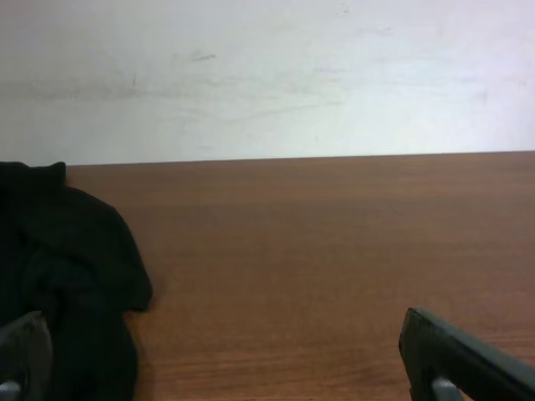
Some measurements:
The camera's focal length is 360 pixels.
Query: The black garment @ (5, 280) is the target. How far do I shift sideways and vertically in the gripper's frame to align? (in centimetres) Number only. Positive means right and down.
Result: [-21.3, 14.7]
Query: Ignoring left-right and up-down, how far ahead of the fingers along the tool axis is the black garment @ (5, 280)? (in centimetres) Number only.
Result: 20.3
